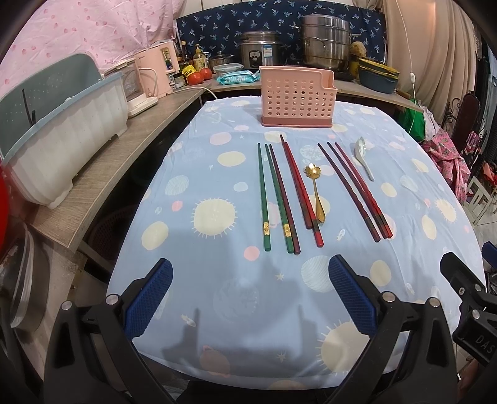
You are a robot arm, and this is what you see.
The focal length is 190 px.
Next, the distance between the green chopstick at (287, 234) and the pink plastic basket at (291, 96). About 12.5 inches, straight-line.
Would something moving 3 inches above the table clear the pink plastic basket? No.
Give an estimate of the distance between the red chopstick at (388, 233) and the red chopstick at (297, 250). My estimate is 5.5 inches.
